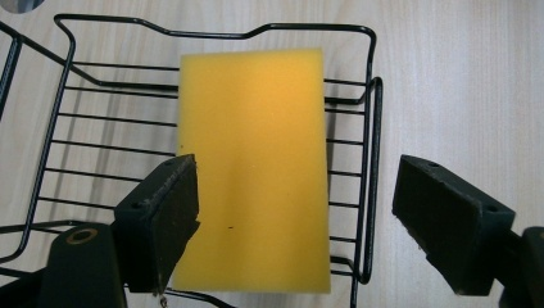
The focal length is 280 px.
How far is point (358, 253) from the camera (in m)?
0.15
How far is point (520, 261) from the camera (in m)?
0.06
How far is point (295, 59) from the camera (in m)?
0.13
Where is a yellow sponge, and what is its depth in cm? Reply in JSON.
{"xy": [253, 167], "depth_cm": 12.8}
